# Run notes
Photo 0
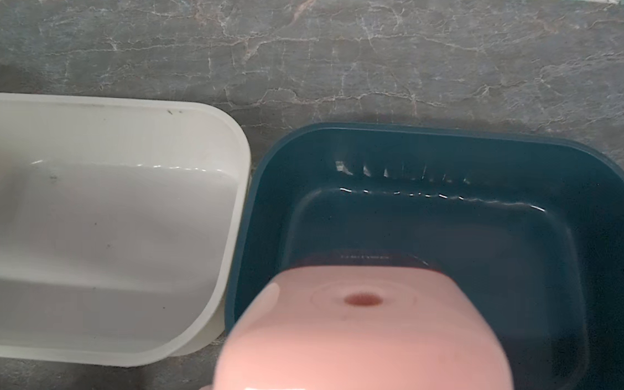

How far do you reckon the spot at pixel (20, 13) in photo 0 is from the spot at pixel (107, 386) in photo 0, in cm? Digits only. 39.1
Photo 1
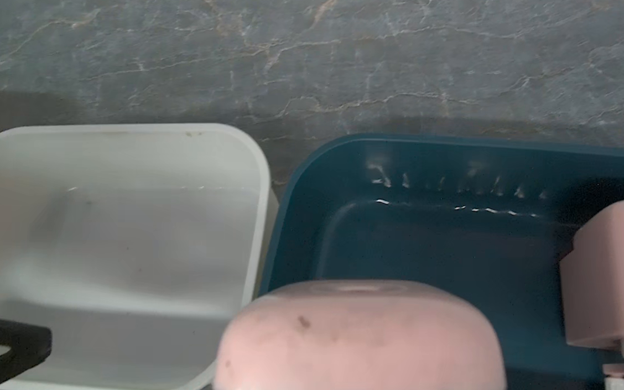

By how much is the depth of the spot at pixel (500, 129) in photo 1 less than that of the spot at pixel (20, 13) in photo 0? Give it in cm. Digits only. 16.6
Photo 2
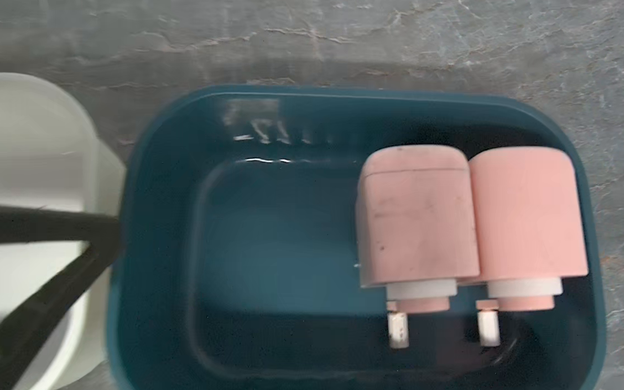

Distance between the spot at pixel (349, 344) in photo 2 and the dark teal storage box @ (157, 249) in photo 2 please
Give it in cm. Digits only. 13.0
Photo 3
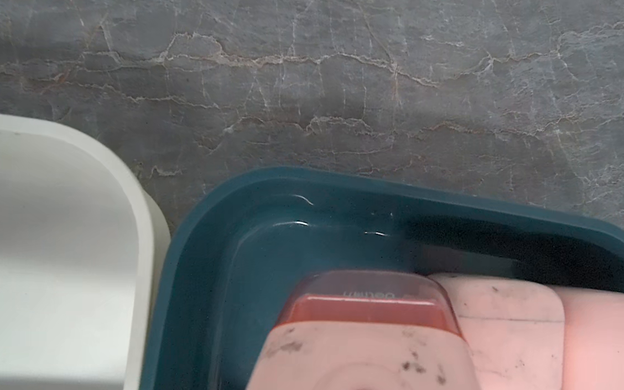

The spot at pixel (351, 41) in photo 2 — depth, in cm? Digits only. 29.5
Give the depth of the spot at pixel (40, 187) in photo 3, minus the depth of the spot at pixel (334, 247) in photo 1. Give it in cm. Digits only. -5.2
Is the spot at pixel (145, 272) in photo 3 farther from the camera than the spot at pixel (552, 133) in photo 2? no
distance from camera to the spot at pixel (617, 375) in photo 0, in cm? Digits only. 19.6
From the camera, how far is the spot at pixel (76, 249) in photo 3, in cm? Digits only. 21.9
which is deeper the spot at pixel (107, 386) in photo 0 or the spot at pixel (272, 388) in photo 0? spot at pixel (107, 386) in photo 0
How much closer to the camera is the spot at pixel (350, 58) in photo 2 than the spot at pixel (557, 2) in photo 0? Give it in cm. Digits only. 8.1
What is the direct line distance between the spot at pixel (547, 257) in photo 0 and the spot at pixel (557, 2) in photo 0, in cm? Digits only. 26.9
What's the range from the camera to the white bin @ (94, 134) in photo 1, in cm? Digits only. 30.1
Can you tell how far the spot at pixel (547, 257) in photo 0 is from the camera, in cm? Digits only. 25.8
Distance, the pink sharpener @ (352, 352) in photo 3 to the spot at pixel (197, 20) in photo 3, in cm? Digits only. 22.9
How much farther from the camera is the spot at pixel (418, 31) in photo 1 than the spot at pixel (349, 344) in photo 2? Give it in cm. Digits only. 11.4
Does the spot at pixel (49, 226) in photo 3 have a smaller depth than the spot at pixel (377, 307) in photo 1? no
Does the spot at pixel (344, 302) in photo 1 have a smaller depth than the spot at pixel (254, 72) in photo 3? yes
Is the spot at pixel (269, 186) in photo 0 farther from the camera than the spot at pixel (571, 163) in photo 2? yes
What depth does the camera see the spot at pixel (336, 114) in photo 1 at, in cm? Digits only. 33.0
